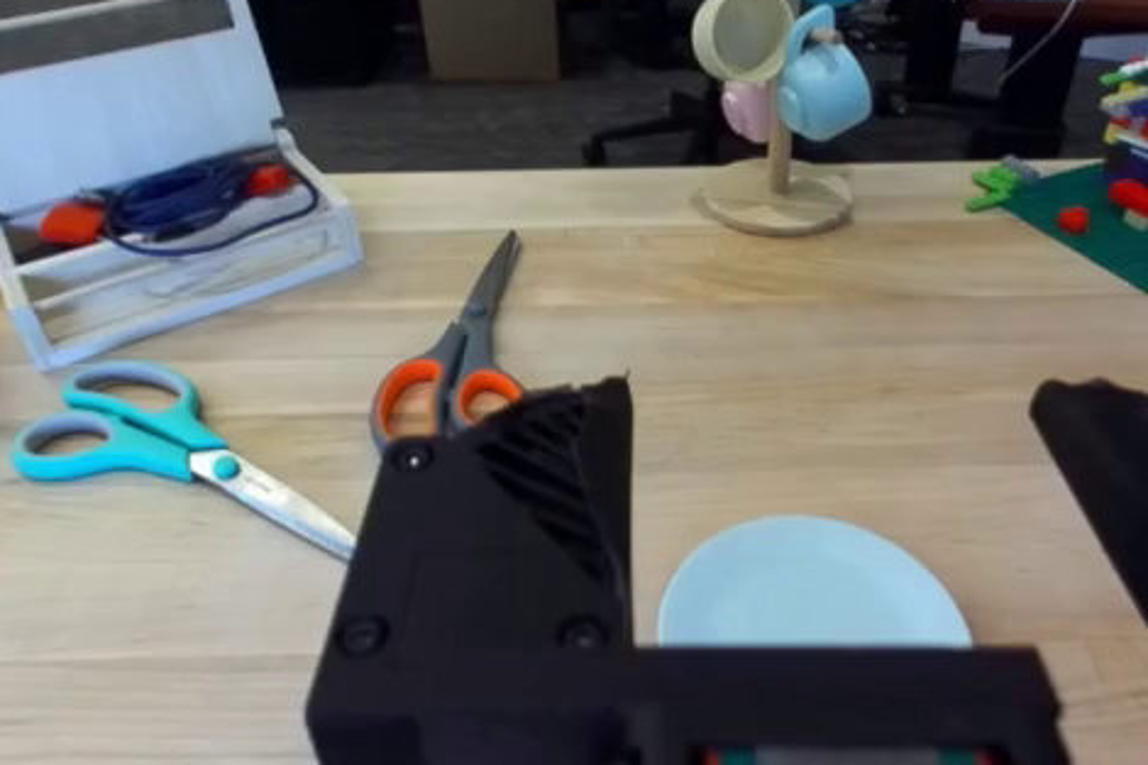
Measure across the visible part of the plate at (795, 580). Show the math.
True size ≈ 10.4 cm
Edges: (673, 579), (939, 582)
Size in the image = √((939 - 673)² + (582 - 579)²) = 266 px
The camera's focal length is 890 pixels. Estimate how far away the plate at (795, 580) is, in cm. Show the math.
Depth = focal length · true size / size in the image = 890 · 10.4 / 266 = 34.8 cm
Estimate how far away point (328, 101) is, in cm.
302.5
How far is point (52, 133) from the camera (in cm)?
52.7
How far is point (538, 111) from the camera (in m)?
2.948
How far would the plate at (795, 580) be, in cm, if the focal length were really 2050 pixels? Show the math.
Depth = focal length · true size / size in the image = 2050 · 10.4 / 266 = 80.2 cm
